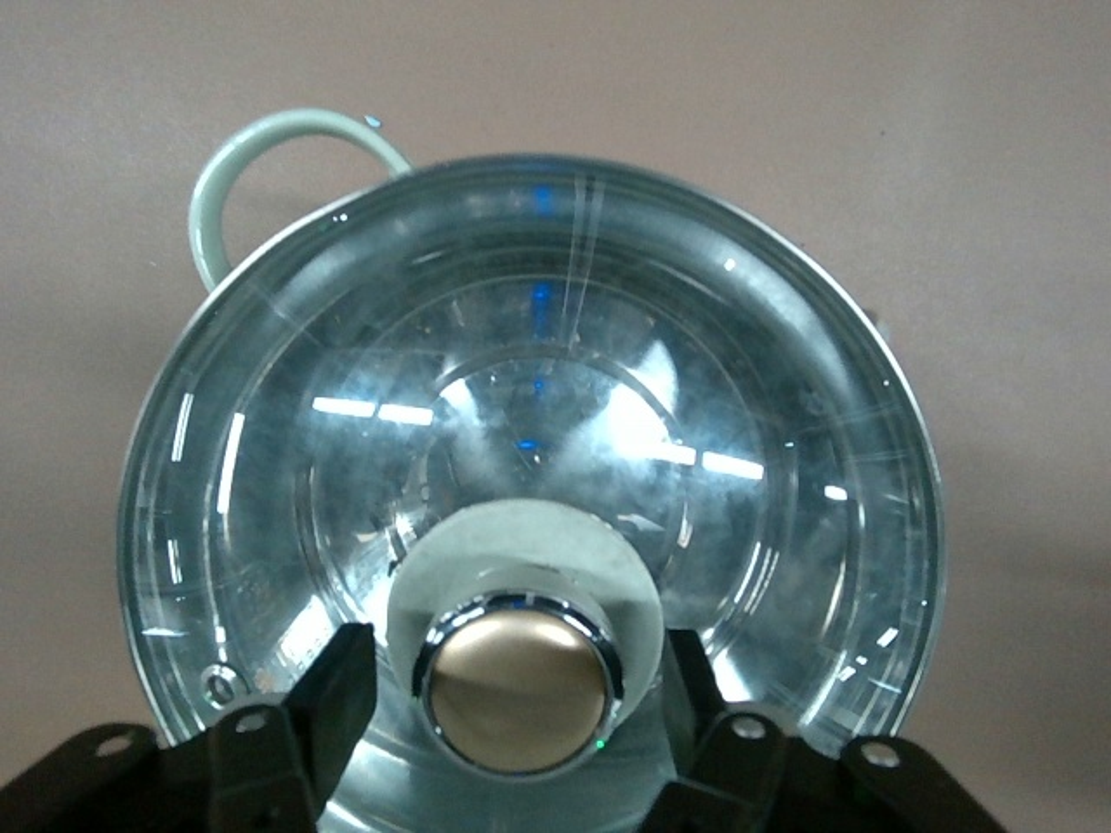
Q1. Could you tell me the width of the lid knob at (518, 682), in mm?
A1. 38 mm.

